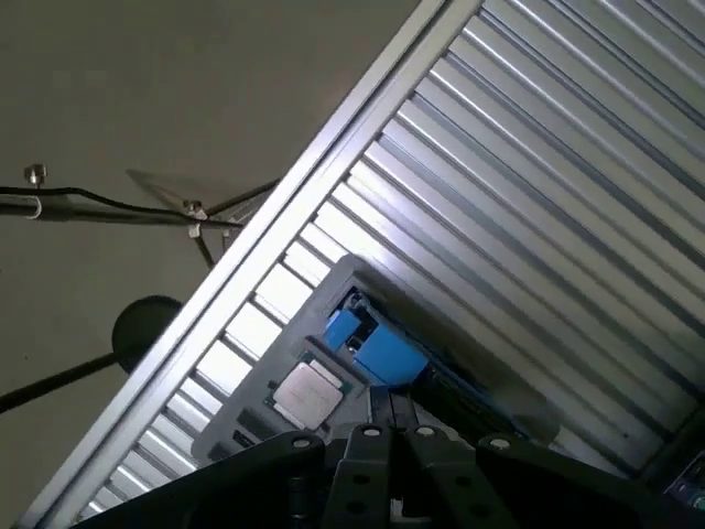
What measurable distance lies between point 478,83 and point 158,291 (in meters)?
1.03

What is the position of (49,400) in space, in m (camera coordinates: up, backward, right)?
(-0.354, -1.177, -0.827)

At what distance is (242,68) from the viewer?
1124mm

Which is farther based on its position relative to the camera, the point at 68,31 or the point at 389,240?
the point at 68,31

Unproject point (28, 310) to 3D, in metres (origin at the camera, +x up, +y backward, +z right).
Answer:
(-0.106, -1.153, -0.866)

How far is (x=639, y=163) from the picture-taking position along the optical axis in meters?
0.33

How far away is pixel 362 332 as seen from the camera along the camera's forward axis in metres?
0.20

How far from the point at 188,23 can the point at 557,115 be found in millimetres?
1131

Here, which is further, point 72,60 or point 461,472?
point 72,60

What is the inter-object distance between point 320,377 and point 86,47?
1.28m

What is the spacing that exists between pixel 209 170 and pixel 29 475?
975 mm

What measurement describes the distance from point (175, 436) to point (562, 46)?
1.407 ft

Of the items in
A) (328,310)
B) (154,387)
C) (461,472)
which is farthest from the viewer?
(154,387)

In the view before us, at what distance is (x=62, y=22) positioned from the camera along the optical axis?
1.17 meters

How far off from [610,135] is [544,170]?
5.6 centimetres

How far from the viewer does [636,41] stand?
0.33 meters

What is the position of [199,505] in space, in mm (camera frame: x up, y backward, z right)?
(-47, -87, -31)

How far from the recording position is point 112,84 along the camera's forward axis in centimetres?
114.9

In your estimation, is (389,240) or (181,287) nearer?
(389,240)

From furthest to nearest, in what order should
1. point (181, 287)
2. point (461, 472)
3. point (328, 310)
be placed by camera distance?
point (181, 287) > point (328, 310) > point (461, 472)

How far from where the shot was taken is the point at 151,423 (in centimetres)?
35.0

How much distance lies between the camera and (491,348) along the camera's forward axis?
1.108 feet

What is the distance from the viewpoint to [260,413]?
0.33 metres
